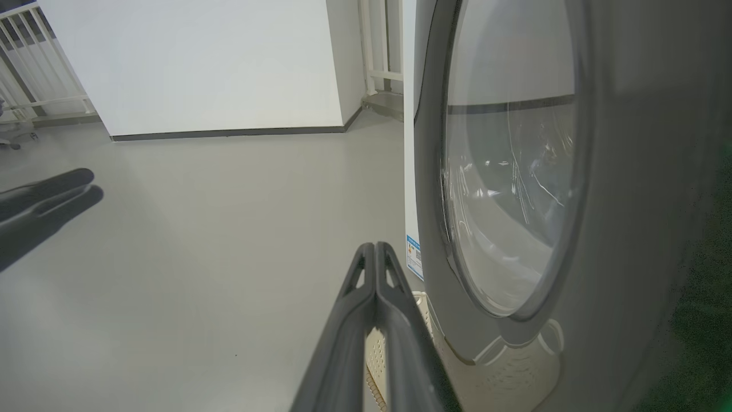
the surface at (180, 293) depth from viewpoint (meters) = 0.73
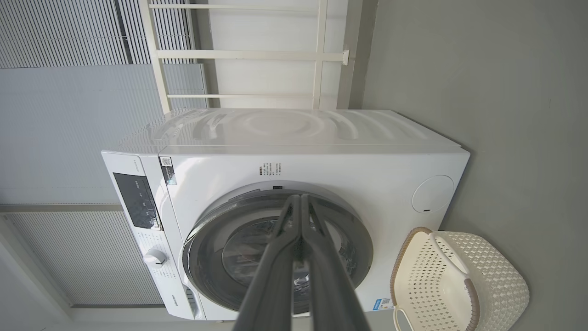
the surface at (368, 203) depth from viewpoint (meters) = 0.48
